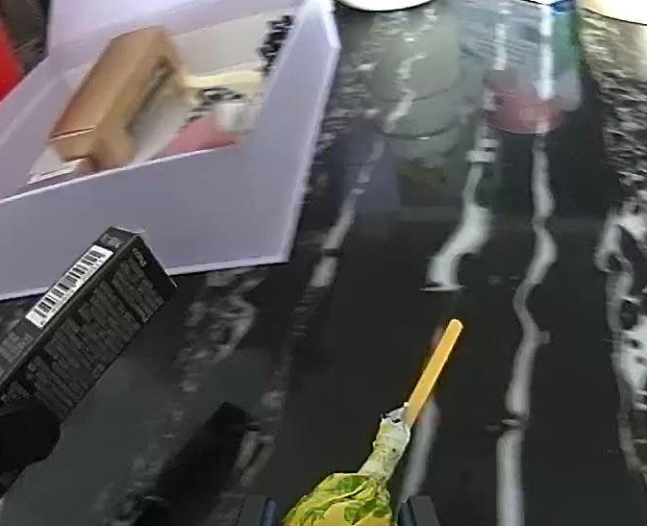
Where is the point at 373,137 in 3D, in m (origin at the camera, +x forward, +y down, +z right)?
(0.306, -0.066, 0.026)

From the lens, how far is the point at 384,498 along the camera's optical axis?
108 millimetres

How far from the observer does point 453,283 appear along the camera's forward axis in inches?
8.61

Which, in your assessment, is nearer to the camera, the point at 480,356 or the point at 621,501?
the point at 621,501

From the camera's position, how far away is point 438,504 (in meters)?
0.156

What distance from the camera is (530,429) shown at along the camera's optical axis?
16.7 cm

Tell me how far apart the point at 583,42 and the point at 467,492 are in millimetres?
318

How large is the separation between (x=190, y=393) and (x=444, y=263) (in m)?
0.109

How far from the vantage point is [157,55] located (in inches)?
14.43

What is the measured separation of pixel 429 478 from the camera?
6.44 inches

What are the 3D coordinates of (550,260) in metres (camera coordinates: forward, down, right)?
(0.215, -0.003, 0.086)

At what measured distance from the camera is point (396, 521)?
0.348 feet

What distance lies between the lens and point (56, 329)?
158 mm

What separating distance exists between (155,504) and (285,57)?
20.6 centimetres

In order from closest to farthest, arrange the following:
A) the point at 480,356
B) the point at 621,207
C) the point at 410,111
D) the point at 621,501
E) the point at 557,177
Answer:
the point at 621,501 < the point at 480,356 < the point at 621,207 < the point at 557,177 < the point at 410,111

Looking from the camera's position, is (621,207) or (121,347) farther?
(621,207)

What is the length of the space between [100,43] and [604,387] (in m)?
0.416

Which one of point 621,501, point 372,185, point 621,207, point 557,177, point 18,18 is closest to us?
point 621,501

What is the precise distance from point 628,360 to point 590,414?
0.026 m

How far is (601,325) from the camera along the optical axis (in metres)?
0.188

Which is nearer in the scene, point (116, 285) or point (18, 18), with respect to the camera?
point (116, 285)

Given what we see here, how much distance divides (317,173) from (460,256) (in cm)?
9.5

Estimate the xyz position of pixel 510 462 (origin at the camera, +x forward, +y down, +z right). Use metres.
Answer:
(0.160, 0.057, 0.055)
